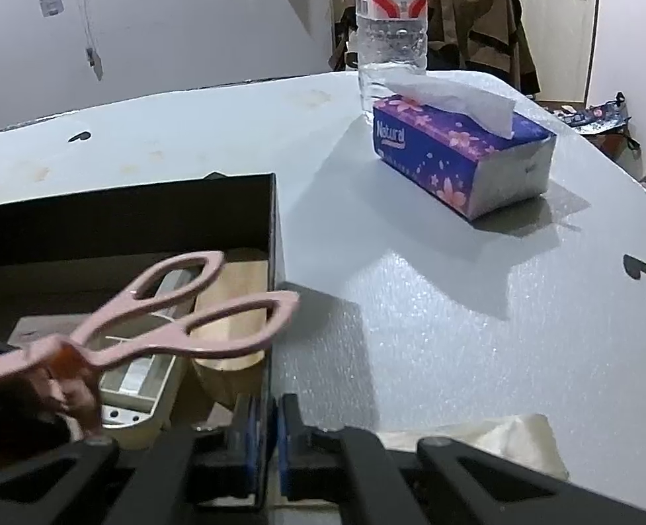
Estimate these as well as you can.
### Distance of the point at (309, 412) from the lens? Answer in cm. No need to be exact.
About 21 centimetres.

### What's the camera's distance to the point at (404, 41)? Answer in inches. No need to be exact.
About 16 inches.

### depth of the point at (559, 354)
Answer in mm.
About 231 millimetres.

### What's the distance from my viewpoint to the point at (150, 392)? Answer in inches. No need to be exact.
About 8 inches.

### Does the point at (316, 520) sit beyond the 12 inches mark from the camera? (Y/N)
N.

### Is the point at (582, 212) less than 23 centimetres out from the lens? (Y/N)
N.

